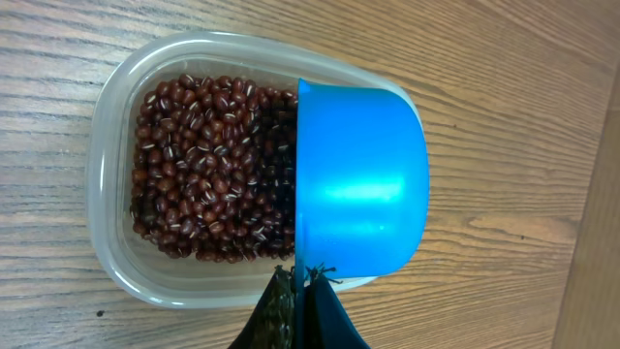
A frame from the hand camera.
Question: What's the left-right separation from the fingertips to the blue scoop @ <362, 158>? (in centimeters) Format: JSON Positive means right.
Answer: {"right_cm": 1.9}

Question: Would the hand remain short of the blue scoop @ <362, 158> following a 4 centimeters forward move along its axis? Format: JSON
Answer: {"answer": false}

